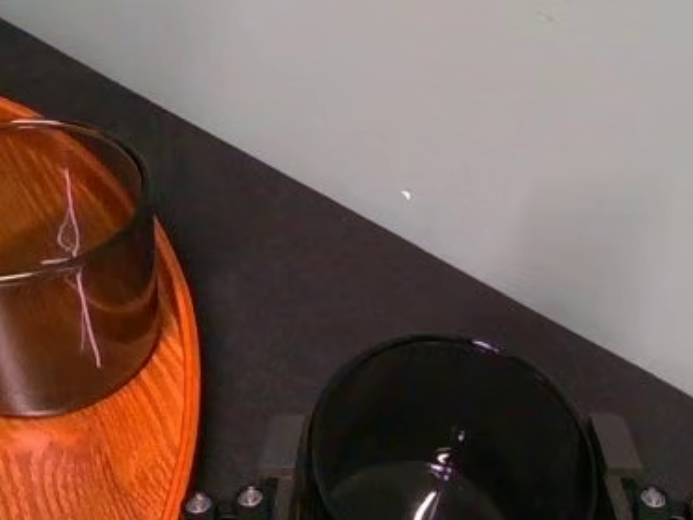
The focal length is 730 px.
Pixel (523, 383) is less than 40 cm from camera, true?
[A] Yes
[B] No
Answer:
A
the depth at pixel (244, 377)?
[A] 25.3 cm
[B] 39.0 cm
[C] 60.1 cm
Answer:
A
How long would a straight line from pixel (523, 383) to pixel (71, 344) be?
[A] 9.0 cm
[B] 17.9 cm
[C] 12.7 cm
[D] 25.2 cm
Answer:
C
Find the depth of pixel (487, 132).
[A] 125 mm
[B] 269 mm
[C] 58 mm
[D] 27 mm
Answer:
B
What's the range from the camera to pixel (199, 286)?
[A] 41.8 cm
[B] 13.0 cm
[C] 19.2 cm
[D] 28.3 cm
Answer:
D
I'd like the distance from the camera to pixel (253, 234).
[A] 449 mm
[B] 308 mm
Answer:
B
